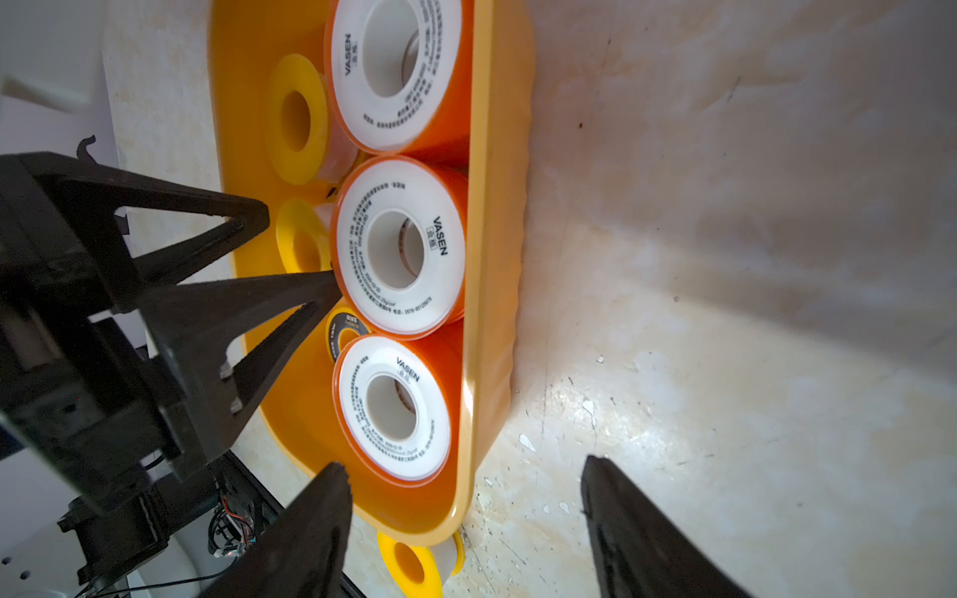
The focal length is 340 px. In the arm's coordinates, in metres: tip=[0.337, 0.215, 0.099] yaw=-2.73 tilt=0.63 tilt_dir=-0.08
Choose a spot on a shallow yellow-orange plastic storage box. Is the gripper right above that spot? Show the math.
Shallow yellow-orange plastic storage box: pixel (257, 32)
Where the gripper would land: (564, 371)
Offset right in the image ≈ -0.152 m
Offset up in the image ≈ 0.157 m
Image right, in the arm's axes = (cos(yaw), sin(yaw)) = (cos(-2.73), sin(-2.73)) = (-0.916, -0.400)
Image up, in the arm's axes = (-sin(yaw), cos(yaw)) = (0.400, -0.916)
Move = offset right · image right + offset up · image up = -0.152 · (-0.916, -0.400) + 0.157 · (0.400, -0.916) = (0.202, -0.083) m
Goal = tip + move = (0.337, 0.215) + (0.202, -0.083) = (0.539, 0.132) m
Distance to move = √(0.202² + (-0.083)²) = 0.218 m
Lined up (within 0.02 m)? 0.218 ≥ 0.02, so no
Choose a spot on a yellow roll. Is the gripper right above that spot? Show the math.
Yellow roll: pixel (310, 148)
Where the gripper would land: (564, 371)
Offset right in the image ≈ -0.123 m
Offset up in the image ≈ 0.102 m
Image right, in the arm's axes = (cos(yaw), sin(yaw)) = (cos(-2.73), sin(-2.73)) = (-0.916, -0.400)
Image up, in the arm's axes = (-sin(yaw), cos(yaw)) = (0.400, -0.916)
Move = offset right · image right + offset up · image up = -0.123 · (-0.916, -0.400) + 0.102 · (0.400, -0.916) = (0.153, -0.044) m
Goal = tip + move = (0.337, 0.215) + (0.153, -0.044) = (0.490, 0.171) m
Distance to move = √(0.153² + (-0.044)²) = 0.159 m
Lined up (within 0.02 m)? 0.159 ≥ 0.02, so no
